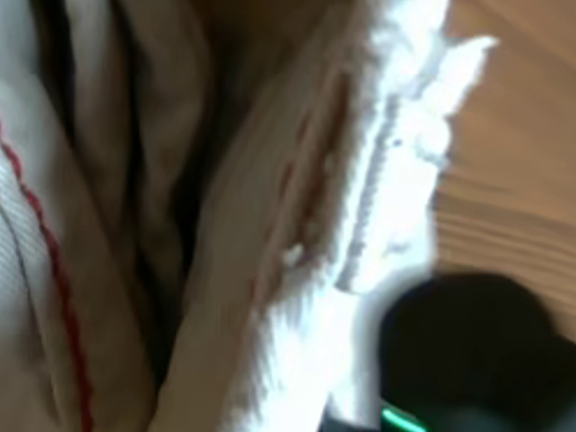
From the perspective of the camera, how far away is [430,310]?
0.791 ft

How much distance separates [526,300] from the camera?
244 mm

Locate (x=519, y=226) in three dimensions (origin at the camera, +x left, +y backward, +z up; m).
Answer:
(-0.156, -0.563, -0.007)

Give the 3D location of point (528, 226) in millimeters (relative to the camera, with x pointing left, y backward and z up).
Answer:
(-164, -572, -7)

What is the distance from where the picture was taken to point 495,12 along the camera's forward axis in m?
0.499

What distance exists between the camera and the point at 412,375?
22.3cm

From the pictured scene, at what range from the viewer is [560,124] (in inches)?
22.56

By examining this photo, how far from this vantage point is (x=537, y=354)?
0.228 meters

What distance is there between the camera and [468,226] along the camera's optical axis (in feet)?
1.717

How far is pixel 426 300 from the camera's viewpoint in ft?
0.799

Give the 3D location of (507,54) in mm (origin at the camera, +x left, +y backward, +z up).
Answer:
(-137, -516, 104)

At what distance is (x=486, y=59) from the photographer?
501 millimetres
